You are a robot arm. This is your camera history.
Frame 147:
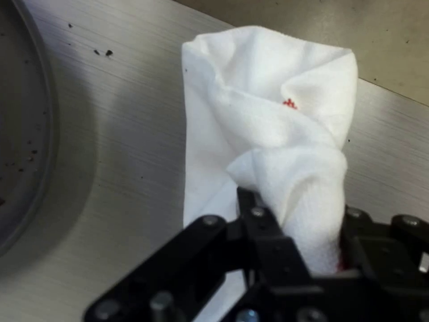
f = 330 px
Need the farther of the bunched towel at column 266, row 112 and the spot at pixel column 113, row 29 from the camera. spot at pixel column 113, row 29
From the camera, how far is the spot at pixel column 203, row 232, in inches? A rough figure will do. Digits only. 5
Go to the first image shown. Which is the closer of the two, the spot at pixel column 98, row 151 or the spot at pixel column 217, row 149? spot at pixel column 217, row 149
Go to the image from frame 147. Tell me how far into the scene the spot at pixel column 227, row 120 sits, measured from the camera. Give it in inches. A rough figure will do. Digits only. 6
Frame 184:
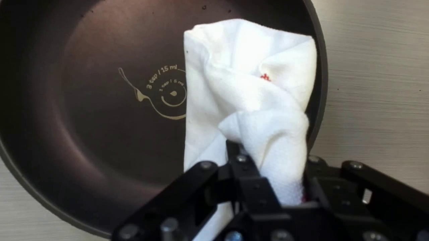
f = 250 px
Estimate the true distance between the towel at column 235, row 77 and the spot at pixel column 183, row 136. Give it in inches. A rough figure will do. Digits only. 7
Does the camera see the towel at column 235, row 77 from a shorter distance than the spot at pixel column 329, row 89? yep
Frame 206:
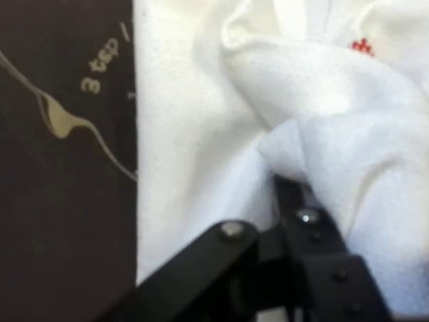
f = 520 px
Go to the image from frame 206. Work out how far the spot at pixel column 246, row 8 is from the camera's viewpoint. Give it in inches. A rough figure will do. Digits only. 6
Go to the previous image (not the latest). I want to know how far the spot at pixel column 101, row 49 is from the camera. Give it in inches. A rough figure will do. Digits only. 10
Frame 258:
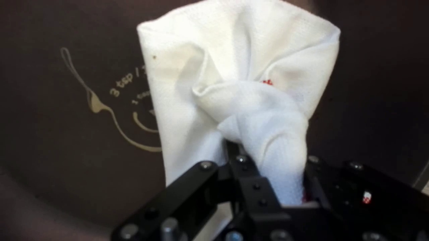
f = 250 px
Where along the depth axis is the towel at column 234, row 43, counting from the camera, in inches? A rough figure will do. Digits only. 6
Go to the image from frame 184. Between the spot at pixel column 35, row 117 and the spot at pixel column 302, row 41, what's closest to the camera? spot at pixel column 302, row 41
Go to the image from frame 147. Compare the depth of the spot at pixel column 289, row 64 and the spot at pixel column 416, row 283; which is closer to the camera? spot at pixel column 416, row 283
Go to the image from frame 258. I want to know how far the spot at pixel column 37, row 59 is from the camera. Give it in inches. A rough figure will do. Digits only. 6
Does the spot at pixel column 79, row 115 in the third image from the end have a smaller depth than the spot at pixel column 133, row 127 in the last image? nope
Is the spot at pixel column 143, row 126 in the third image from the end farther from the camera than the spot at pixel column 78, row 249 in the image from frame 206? yep
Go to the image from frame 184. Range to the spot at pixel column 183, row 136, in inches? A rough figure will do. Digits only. 12
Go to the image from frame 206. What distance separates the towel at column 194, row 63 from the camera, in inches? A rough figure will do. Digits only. 6
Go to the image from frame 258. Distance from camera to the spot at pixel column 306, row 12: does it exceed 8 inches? nope
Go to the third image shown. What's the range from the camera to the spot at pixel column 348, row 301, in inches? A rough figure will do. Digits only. 4
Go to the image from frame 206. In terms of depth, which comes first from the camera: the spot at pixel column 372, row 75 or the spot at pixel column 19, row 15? spot at pixel column 372, row 75
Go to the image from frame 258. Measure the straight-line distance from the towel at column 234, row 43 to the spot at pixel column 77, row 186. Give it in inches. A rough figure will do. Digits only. 6
